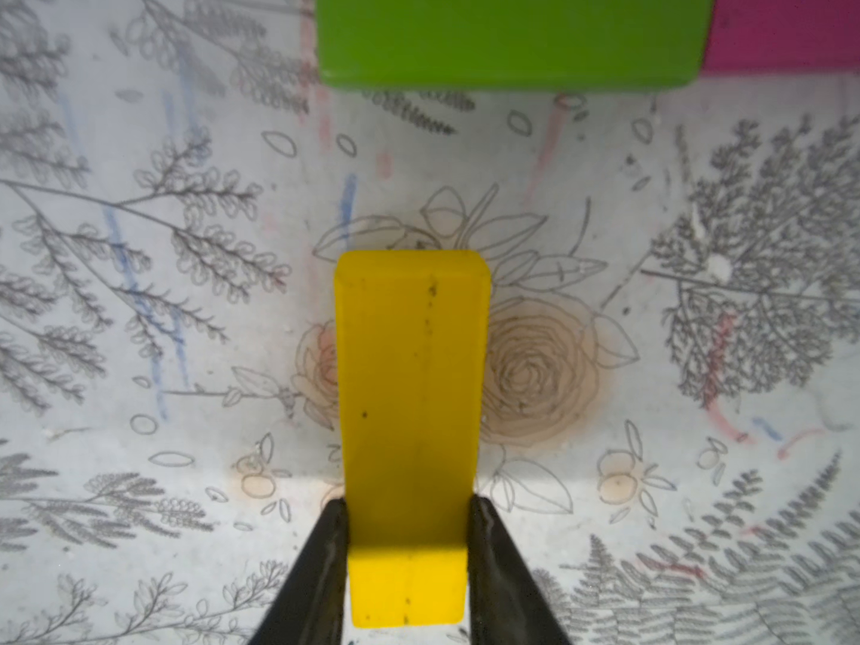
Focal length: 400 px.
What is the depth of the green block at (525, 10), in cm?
6.2
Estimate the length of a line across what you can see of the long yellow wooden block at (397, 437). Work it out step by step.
Real size ≈ 2.9 cm
Opposite edges: (342, 440), (478, 435)
Apparent size = √((478 - 342)² + (440 - 435)²) = 136 px
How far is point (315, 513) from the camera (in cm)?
11.2
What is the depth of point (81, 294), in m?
0.090
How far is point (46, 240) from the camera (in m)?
0.086
